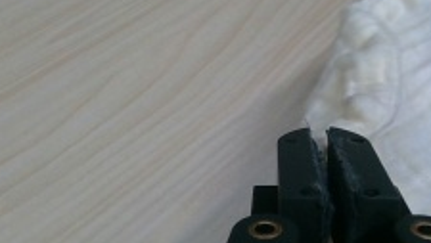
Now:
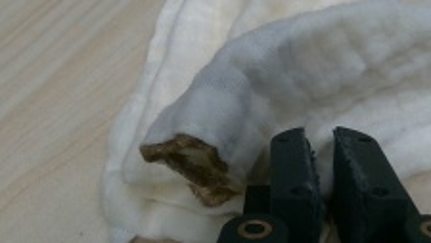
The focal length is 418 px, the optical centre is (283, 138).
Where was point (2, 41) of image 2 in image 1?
[49, 241]
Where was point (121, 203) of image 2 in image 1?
out of view
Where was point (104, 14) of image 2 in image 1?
[144, 225]
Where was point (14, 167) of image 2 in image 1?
out of view
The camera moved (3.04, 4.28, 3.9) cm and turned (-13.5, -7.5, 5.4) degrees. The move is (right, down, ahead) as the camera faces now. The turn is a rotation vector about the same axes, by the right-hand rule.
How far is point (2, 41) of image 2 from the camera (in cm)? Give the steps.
In image 1: (49, 241)
Lens distortion: small
Without the rotation = (49, 241) rotated by (13.5, 7.5, -5.4) degrees = (128, 155)
Disparity in x = 128 - 2 = 126 px
Pixels from centre = 128 - 283 = -155 px
Depth = (focal length * move right - pixels from centre * move ahead) / disparity = (418 * 3.04 - (-155) * 3.9) / 126 = (1270.72 - (-604.5)) / 126 = 1875.22 / 126 = 14.9 cm
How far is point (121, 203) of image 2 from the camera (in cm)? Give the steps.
In image 1: out of view, so can't triangulate
Depth by eye ≈ 10.2 cm
